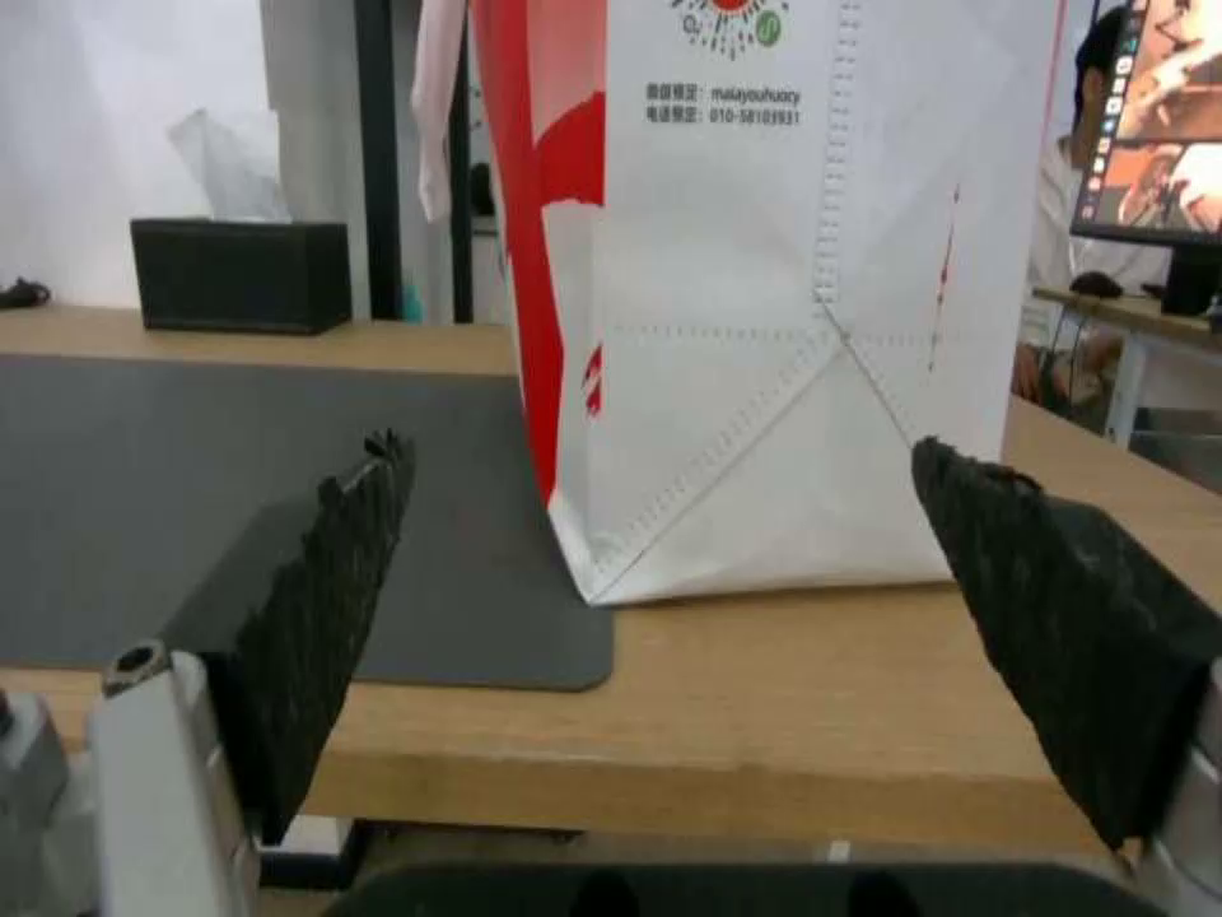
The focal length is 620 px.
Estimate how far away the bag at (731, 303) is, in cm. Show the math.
Actual size ≈ 21.1 cm
Edge pixels: (514, 303), (1021, 303)
Size in the image = 1021 - 514 = 507 px
Depth = focal length × actual size / size in the image = 620 × 21.1 / 507 = 25.8 cm
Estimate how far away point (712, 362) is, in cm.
24.1
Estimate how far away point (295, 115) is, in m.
0.85
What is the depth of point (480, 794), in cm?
19.3
